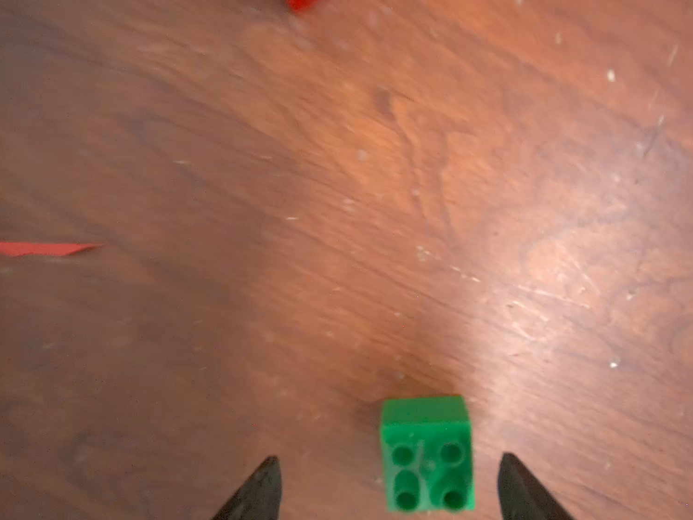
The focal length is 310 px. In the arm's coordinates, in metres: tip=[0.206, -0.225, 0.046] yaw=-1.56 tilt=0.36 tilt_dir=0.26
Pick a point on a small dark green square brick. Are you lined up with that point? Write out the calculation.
Small dark green square brick: pixel (428, 456)
Going straight down, the gripper lands at: (396, 439)
Offset right in the image ≈ 0.011 m
Offset up in the image ≈ -0.004 m
Image right, in the arm's axes = (cos(yaw), sin(yaw)) = (cos(-1.56), sin(-1.56)) = (0.011, -1.000)
Image up, in the arm's axes = (-sin(yaw), cos(yaw)) = (1.000, 0.011)
Move = offset right · image right + offset up · image up = 0.011 · (0.011, -1.000) + (-0.004) · (1.000, 0.011) = (-0.004, -0.011) m
Target = tip + move = (0.206, -0.225) + (-0.004, -0.011) = (0.202, -0.236) m
Length of the move = √((-0.004)² + (-0.011)²) = 0.012 m
Lined up (within 0.02 m)? 0.012 < 0.02, so yes
